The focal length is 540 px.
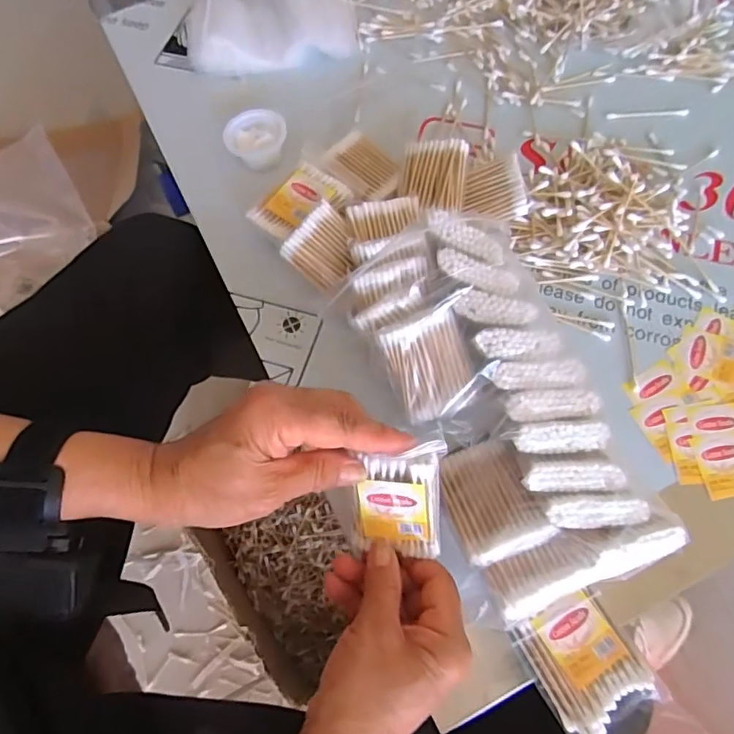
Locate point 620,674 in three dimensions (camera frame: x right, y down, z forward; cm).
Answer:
(14.9, 18.1, 32.0)

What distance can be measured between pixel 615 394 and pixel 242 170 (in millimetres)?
360

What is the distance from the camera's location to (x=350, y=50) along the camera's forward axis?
0.536m

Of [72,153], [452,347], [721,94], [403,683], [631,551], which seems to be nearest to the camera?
[403,683]

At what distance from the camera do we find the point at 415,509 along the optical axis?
1.021ft

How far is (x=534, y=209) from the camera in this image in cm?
43.1

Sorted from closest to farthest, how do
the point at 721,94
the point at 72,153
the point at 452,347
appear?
the point at 452,347 < the point at 721,94 < the point at 72,153

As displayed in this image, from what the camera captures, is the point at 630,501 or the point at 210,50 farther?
the point at 210,50

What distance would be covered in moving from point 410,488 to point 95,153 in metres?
1.161

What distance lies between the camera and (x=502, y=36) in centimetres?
53.5

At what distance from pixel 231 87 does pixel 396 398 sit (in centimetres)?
37.3

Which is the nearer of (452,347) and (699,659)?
(452,347)

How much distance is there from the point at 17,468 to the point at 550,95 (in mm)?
514

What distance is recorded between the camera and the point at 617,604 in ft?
1.141

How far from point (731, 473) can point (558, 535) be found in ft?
0.476

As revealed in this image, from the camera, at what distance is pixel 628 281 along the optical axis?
1.395 feet

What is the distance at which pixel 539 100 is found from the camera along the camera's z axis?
50.0cm

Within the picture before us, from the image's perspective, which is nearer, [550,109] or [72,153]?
[550,109]

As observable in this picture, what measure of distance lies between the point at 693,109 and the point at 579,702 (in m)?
0.493

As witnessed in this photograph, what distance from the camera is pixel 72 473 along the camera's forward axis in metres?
0.267

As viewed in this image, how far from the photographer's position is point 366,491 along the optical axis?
0.313 metres

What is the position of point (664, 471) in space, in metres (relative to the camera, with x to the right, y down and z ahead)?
(0.206, 0.073, 0.377)

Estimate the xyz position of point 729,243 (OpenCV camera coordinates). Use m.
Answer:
(0.295, -0.101, 0.442)
